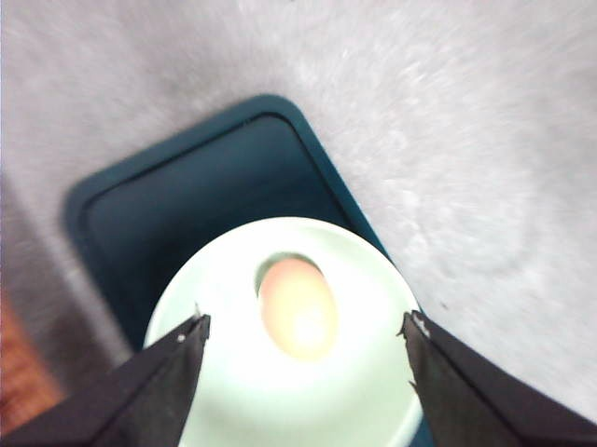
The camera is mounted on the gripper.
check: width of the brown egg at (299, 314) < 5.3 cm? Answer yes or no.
Yes.
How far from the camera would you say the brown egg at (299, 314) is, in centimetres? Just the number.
24.2
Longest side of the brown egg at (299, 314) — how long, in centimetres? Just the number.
6.2
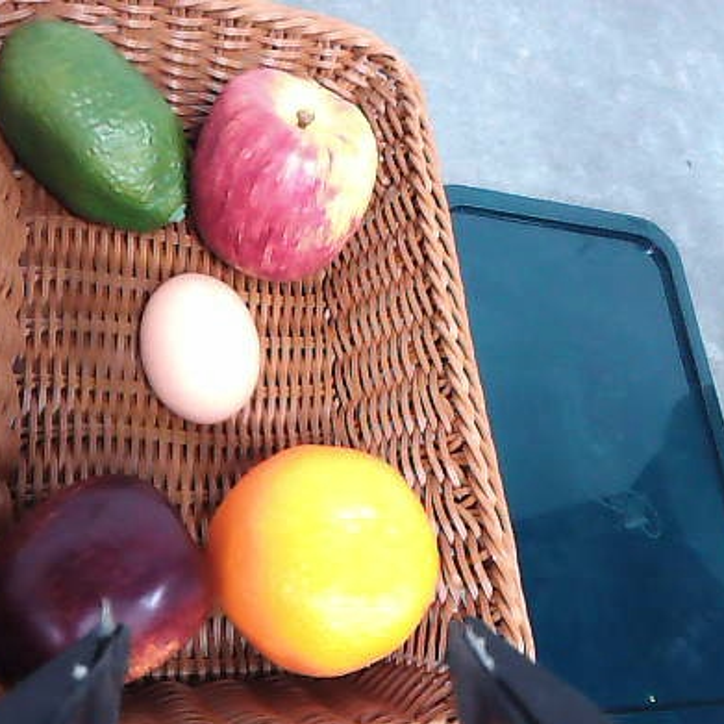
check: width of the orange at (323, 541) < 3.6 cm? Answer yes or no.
No.
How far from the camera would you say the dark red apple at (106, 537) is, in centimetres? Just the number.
23.6
